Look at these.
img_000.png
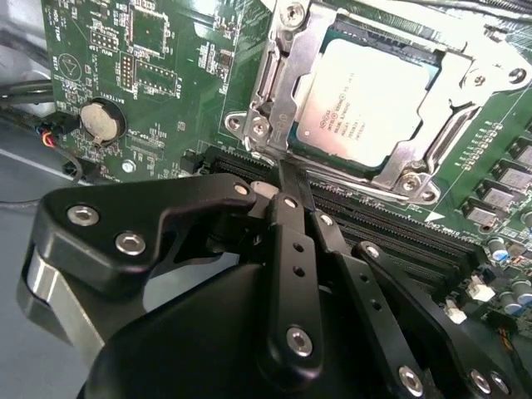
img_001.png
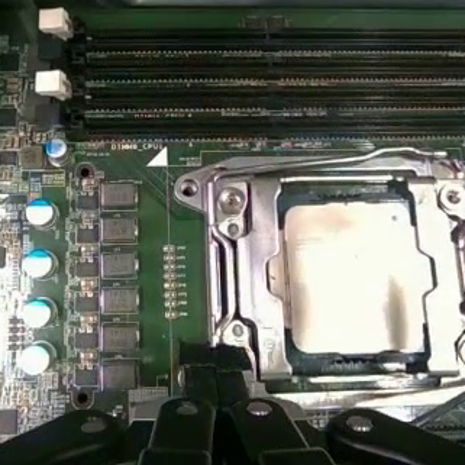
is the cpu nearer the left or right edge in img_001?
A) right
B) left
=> A
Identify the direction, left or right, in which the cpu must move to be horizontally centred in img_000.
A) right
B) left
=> B
